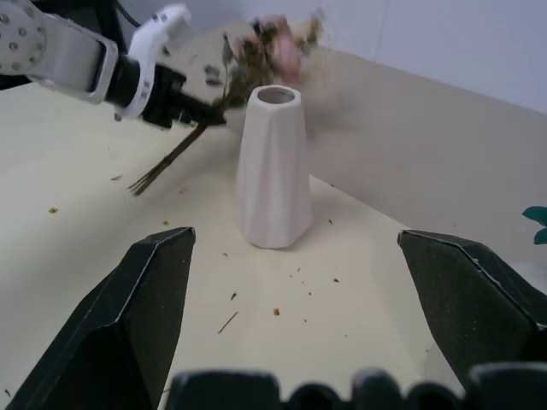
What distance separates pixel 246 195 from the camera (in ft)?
1.017

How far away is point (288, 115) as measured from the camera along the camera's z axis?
0.260m

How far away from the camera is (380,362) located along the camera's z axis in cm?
26.4

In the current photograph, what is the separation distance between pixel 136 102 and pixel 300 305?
23.6 cm

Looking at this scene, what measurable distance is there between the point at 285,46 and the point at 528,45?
0.414 meters

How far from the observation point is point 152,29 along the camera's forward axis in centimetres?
30.6

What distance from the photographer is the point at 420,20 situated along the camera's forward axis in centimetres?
60.4

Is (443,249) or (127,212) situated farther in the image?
(127,212)

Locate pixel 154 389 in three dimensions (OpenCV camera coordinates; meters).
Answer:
(-0.024, 0.038, 0.068)

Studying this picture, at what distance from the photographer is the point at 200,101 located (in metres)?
0.366

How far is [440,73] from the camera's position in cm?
62.1

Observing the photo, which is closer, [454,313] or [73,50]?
[454,313]

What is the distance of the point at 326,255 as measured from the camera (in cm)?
34.0

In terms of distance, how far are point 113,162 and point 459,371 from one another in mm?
442

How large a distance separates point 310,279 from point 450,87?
54.7 centimetres

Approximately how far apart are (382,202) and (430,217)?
0.181ft

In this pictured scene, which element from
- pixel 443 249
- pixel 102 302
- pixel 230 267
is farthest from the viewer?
pixel 230 267

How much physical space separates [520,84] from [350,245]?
1.468ft

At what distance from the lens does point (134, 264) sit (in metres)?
0.070

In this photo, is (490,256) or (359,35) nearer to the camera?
(490,256)

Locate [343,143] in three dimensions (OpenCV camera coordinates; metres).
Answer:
(0.106, -0.088, 0.487)

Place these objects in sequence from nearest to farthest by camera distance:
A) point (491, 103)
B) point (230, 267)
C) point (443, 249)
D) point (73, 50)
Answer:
1. point (443, 249)
2. point (73, 50)
3. point (230, 267)
4. point (491, 103)

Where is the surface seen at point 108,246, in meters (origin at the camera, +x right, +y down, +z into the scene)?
(-0.160, 0.042, 0.335)
